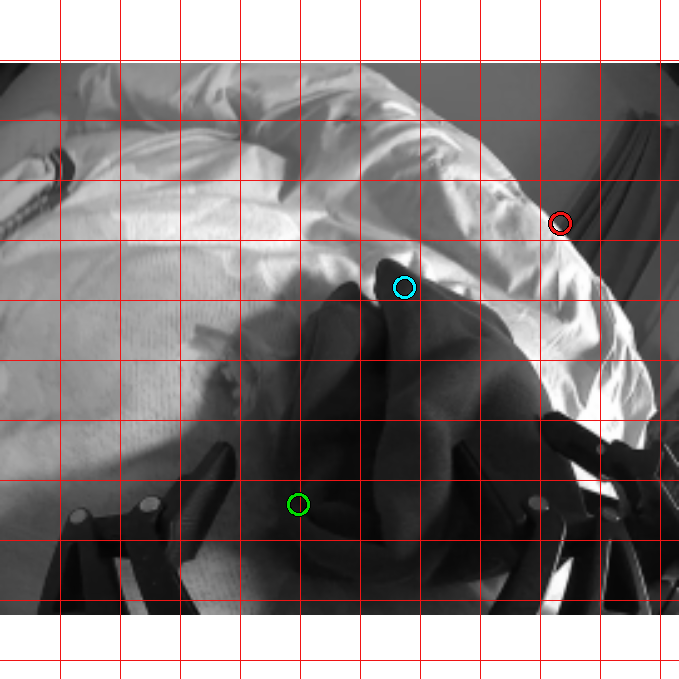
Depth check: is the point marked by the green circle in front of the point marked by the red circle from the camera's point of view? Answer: yes
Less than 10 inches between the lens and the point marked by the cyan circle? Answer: yes
